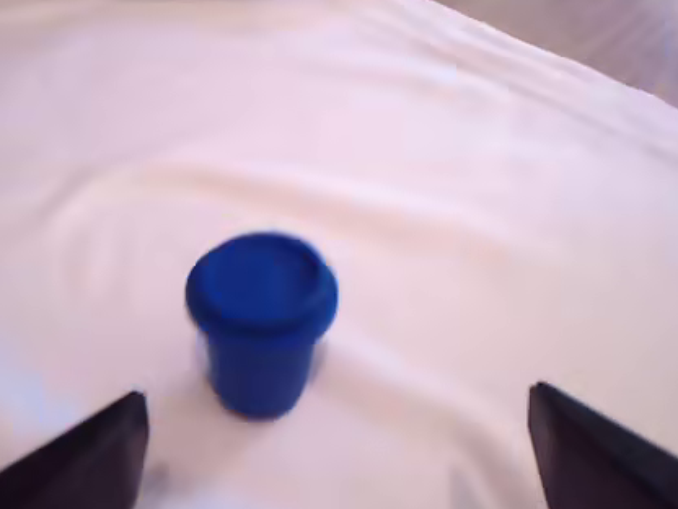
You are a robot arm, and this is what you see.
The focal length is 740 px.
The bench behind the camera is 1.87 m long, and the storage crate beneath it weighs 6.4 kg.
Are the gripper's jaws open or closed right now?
Open
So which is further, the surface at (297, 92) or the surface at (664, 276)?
surface at (297, 92)
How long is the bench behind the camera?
The bench behind the camera is 1.87 m long.
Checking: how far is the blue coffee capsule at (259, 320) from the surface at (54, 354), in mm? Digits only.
75
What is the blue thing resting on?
A pale, wrinkled cloth
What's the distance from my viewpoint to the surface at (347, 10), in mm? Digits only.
377
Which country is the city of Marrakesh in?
Morocco
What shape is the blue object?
Round, tapered, with a wider rim
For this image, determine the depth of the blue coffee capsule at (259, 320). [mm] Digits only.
172
